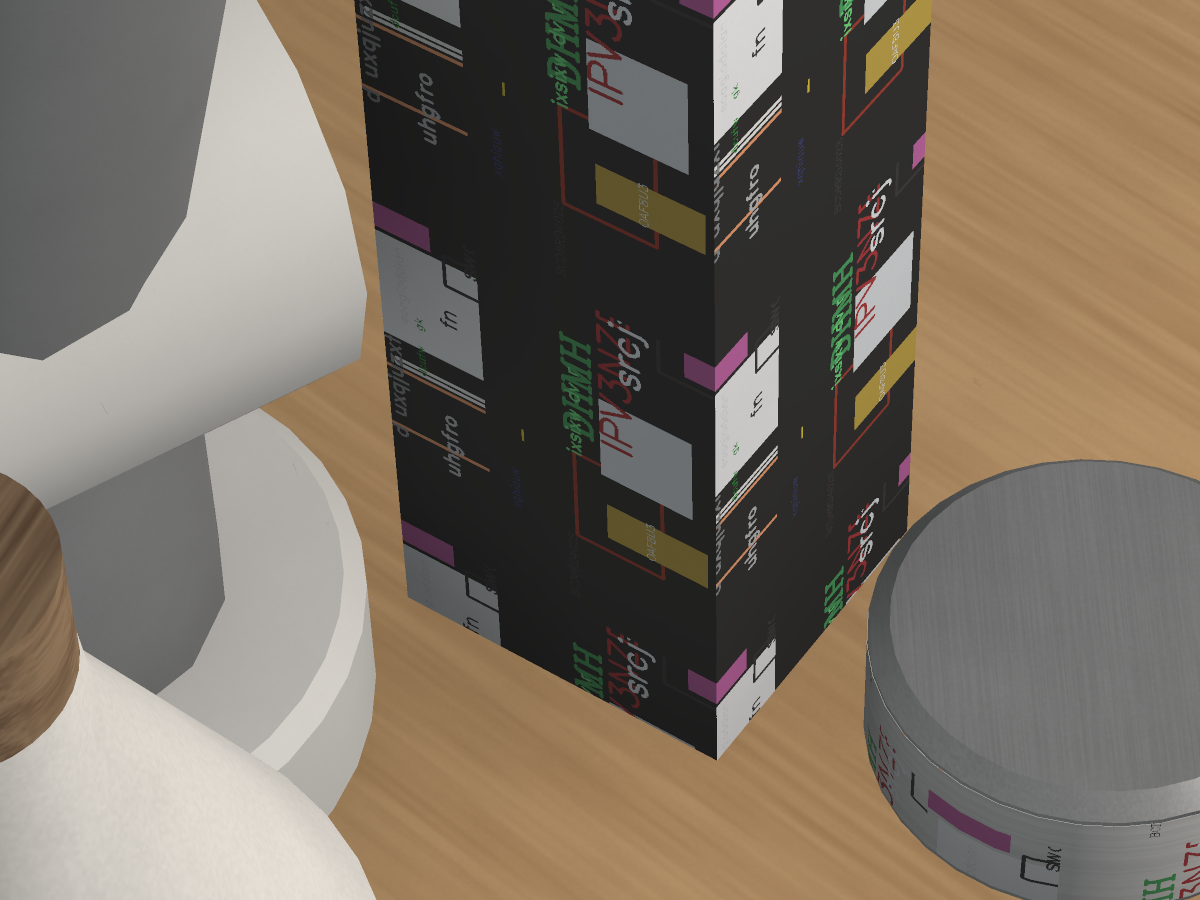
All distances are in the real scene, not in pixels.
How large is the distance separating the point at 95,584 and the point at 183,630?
0.105 ft

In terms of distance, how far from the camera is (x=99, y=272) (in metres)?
0.671

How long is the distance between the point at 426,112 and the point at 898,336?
0.373ft

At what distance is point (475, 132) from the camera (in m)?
0.723

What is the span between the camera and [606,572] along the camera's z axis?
0.788m

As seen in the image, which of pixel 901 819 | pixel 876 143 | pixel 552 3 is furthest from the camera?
pixel 901 819

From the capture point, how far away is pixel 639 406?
2.451 ft

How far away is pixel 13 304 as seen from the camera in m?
0.668

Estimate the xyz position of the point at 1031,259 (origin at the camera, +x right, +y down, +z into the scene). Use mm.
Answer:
(89, -39, 893)

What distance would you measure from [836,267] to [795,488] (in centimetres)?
4.9

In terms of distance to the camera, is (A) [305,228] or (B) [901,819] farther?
(B) [901,819]

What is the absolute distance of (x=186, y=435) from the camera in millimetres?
723

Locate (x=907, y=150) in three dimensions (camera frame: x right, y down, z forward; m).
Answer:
(0.054, -0.053, 0.759)

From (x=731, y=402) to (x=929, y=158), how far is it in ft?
0.617

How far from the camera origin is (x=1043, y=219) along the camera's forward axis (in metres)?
0.901

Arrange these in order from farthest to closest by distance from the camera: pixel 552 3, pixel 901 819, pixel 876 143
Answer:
pixel 901 819, pixel 876 143, pixel 552 3

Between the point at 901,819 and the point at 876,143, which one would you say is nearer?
the point at 876,143

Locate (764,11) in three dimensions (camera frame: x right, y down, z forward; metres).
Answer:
(0.026, -0.069, 0.681)

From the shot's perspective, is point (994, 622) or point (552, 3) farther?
point (994, 622)

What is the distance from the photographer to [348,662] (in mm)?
787

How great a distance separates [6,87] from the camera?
1.975ft

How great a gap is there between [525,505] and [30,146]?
0.191 meters

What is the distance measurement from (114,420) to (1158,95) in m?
0.305
